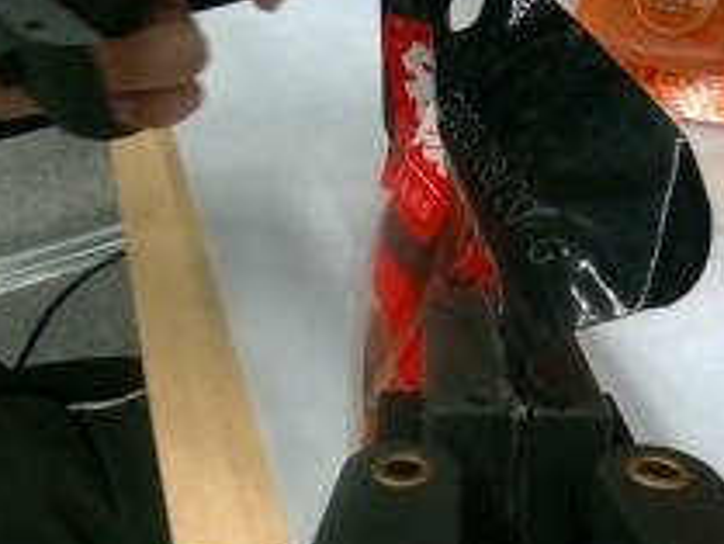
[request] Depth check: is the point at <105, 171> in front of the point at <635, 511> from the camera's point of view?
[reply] no
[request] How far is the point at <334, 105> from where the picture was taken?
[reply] The point at <334, 105> sits about 40.8 centimeters away.
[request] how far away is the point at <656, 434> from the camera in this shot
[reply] It's about 23.8 centimeters away.
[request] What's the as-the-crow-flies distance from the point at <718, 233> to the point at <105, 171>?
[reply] Somewhere around 142.8 centimeters.
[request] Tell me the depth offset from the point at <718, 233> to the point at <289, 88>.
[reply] About 13.0 centimeters further away.
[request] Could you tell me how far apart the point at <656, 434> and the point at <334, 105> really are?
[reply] ~24.7 centimeters
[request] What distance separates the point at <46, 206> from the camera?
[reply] That's 150.3 centimeters.
